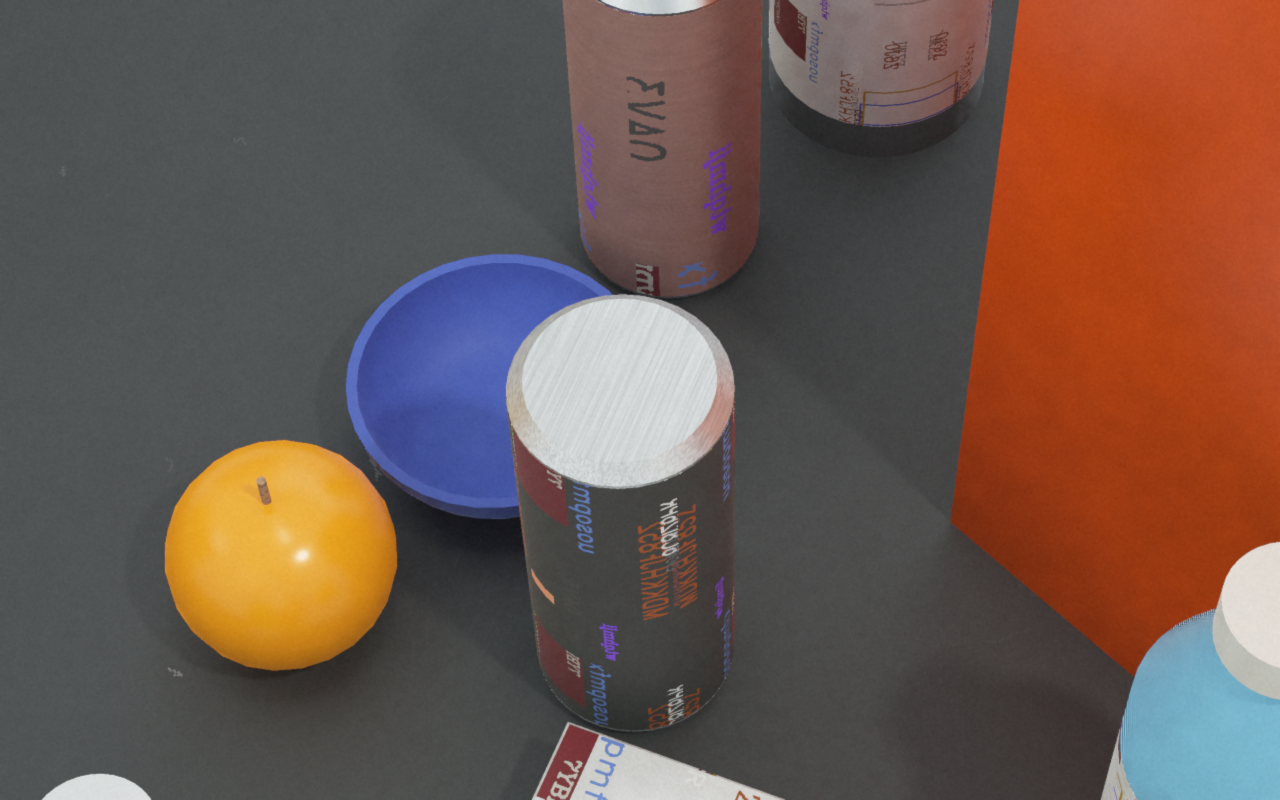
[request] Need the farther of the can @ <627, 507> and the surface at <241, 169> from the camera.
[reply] The surface at <241, 169>.
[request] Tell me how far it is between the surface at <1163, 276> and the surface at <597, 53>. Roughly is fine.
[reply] Approximately 0.18 metres.
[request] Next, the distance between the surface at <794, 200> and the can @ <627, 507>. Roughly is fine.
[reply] Approximately 0.22 metres.
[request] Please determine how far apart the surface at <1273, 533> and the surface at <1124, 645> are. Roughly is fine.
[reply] Approximately 0.10 metres.
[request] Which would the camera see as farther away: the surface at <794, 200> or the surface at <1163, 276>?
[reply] The surface at <794, 200>.
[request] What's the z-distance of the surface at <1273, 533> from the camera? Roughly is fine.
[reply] Approximately 0.64 metres.
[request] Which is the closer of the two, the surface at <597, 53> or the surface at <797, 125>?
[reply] The surface at <597, 53>.
